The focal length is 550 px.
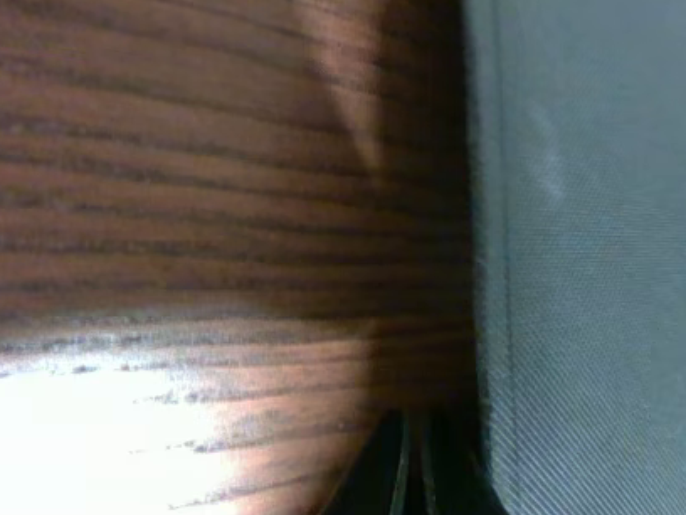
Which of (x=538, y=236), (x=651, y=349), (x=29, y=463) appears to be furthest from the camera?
(x=651, y=349)

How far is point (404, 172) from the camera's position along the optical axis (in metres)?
0.107

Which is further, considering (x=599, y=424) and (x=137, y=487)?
(x=599, y=424)

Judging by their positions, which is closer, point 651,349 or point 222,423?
point 222,423

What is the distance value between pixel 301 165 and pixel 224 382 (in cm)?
4.2

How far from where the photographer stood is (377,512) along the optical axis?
0.062m

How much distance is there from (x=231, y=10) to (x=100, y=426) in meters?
0.069

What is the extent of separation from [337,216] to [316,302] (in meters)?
0.017

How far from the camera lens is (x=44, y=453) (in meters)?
0.092

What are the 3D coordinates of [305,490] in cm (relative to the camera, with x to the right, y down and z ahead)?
(-0.8, 5.3, 12.7)

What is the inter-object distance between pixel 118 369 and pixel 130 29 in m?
0.052

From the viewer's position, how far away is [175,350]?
9.7 cm

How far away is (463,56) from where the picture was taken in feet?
0.343

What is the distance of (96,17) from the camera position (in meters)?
0.073

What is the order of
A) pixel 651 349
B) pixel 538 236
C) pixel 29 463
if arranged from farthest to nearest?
pixel 651 349, pixel 538 236, pixel 29 463

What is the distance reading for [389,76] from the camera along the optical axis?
0.320 feet

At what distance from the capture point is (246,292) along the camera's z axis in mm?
99

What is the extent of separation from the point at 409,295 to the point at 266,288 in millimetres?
35

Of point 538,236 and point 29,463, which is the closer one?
point 29,463

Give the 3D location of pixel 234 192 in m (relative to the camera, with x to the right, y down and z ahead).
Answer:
(-0.017, -0.011, 0.091)

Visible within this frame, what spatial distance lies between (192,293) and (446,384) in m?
0.074

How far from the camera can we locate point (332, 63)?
0.299ft

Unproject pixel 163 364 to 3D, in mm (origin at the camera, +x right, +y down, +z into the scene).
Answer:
(-30, 18, 97)
